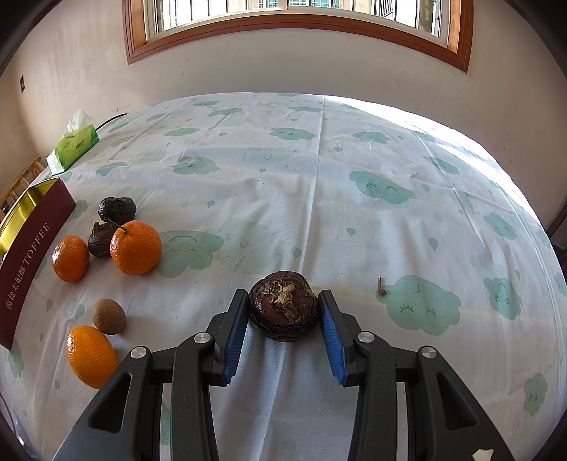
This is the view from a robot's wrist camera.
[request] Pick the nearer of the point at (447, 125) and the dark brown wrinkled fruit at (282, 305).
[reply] It looks like the dark brown wrinkled fruit at (282, 305) is nearer.
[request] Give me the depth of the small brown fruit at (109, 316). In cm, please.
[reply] 9.7 cm, roughly.
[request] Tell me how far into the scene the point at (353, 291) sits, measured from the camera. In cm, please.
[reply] Approximately 13.0 cm.
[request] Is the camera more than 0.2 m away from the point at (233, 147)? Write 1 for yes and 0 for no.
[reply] 1
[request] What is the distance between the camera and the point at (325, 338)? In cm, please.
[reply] Depth: 9.5 cm.
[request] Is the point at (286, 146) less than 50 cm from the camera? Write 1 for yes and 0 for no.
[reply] 1
